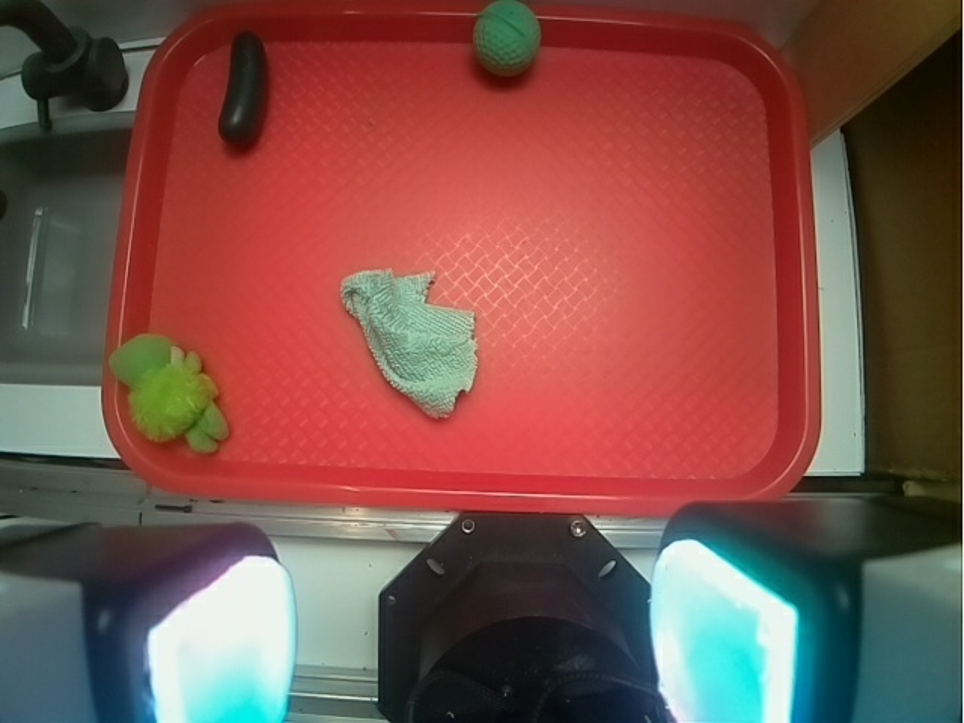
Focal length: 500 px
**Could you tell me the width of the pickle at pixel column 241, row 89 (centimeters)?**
2.4 centimeters

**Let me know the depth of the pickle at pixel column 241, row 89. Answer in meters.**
0.296 meters

